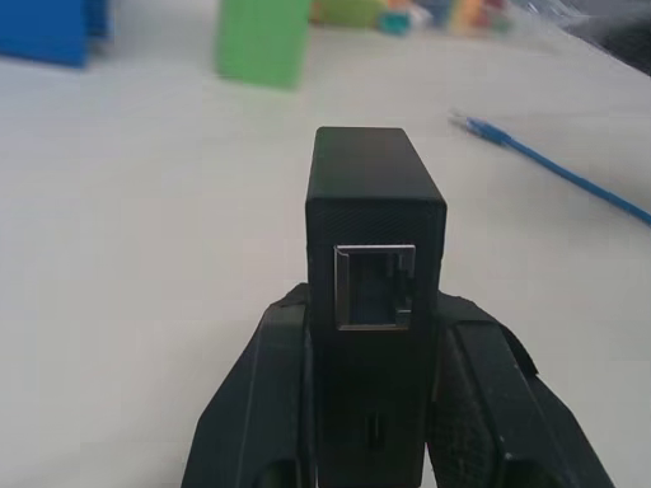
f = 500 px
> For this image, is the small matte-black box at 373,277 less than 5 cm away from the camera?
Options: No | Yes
No
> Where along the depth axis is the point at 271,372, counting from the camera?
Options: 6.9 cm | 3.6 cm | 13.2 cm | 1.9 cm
6.9 cm
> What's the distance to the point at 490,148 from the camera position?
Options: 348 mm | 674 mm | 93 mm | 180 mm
348 mm
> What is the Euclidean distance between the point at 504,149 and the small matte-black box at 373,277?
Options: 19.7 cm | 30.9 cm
30.9 cm
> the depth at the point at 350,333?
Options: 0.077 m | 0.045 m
0.077 m
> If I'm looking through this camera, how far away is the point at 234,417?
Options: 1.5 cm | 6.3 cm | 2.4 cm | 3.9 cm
6.3 cm
